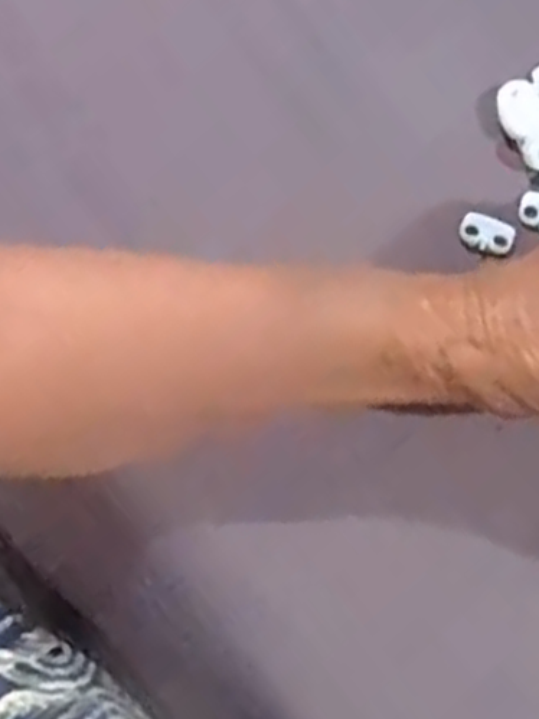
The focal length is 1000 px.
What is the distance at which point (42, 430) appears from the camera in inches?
11.90

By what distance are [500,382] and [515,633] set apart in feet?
0.310

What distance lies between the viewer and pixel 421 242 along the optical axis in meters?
0.346

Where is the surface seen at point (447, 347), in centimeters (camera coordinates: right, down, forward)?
(4.9, -0.3, 27.4)

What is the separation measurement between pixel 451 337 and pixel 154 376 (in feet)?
0.281

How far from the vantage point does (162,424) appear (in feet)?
0.989

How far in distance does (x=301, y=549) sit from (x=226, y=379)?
0.259 ft

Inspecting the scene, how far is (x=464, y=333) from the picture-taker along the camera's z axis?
0.275 metres

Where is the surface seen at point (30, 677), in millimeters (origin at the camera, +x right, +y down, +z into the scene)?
(-82, 109, 355)

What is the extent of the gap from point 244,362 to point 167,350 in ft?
0.078

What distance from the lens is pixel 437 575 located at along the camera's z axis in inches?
12.95

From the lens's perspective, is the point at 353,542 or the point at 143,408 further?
the point at 353,542

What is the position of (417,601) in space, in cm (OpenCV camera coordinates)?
(4.8, 7.7, 33.0)

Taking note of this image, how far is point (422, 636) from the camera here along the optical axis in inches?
12.95

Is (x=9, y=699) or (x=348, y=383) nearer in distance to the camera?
(x=348, y=383)

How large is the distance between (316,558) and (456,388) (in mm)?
87

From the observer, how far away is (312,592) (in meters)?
0.336

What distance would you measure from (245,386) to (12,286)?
0.246ft

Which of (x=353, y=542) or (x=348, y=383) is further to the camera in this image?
(x=353, y=542)

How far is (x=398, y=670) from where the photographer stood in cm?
33.0

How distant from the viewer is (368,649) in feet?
1.090
